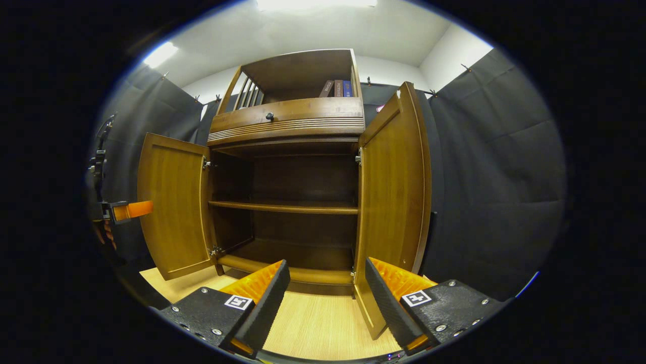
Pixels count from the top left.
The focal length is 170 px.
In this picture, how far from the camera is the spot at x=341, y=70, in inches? I'd estimate 26.3in.
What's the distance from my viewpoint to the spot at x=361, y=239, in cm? 42.6cm from the camera.
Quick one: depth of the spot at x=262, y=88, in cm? Approximately 83.7cm.
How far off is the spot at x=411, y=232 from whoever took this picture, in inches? I'd estimate 6.5in.
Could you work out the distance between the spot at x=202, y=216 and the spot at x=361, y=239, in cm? 57.1cm or so.
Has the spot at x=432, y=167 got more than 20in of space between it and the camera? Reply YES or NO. YES
